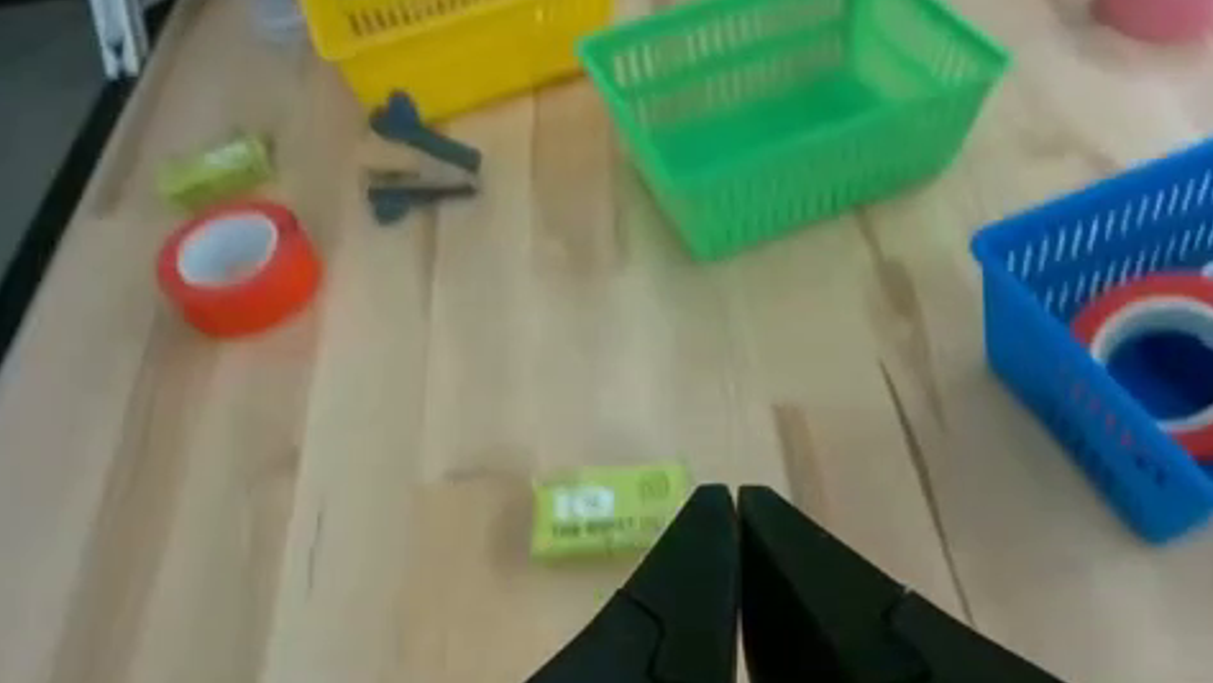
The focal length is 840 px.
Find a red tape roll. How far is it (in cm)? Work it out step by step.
Pixel: (241, 269)
Edges: (177, 303), (302, 234)
Span in pixels = √((302 − 177)² + (303 − 234)²) = 143 px
Real span ≈ 5.7 cm
Distance = focal length × real span / span in pixels = 840 × 5.7 / 143 = 33.5 cm
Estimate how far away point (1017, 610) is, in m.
0.258
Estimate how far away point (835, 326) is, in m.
0.330
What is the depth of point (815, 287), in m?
0.343
